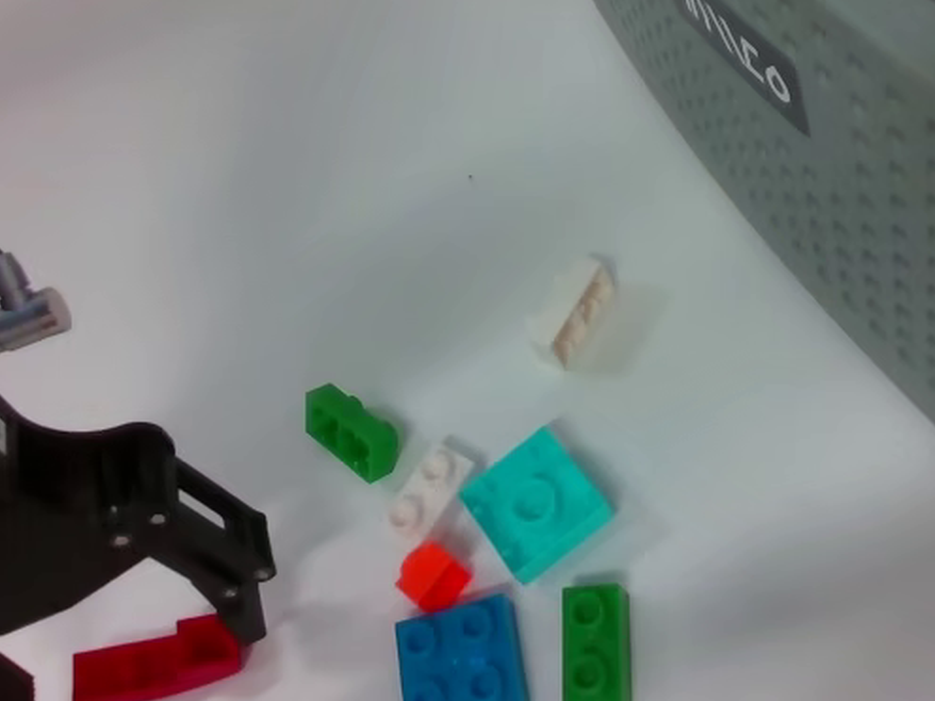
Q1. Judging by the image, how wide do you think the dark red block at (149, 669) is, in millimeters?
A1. It's about 16mm across.

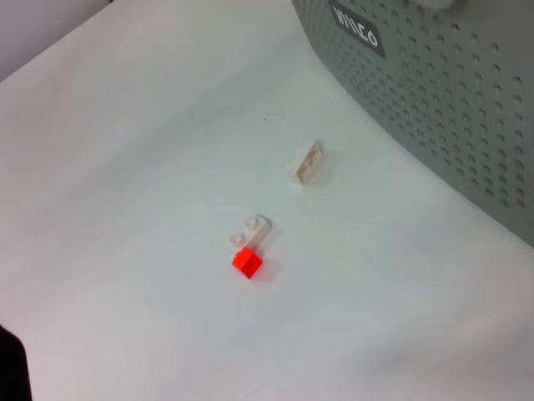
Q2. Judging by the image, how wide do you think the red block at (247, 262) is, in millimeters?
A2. It's about 18mm across.

